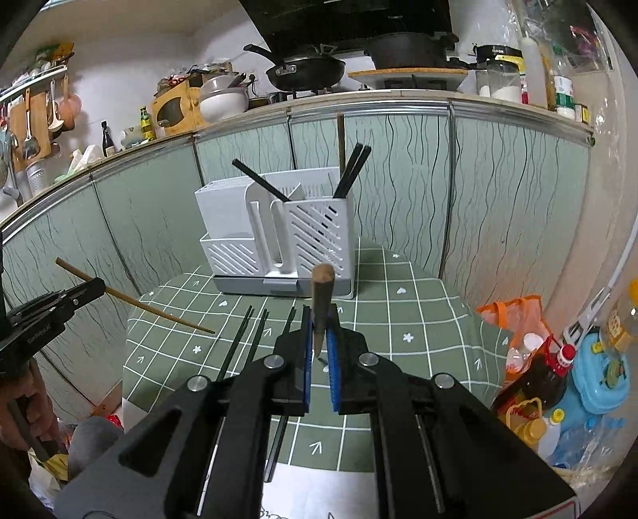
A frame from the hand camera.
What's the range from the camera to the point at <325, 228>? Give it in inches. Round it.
12 inches
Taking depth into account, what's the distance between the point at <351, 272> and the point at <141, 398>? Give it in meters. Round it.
0.36 meters
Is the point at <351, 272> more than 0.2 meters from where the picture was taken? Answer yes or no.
Yes
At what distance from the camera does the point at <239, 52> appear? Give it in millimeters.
1060 millimeters
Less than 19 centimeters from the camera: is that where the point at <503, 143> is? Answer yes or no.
No
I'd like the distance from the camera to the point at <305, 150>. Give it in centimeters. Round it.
67 centimeters
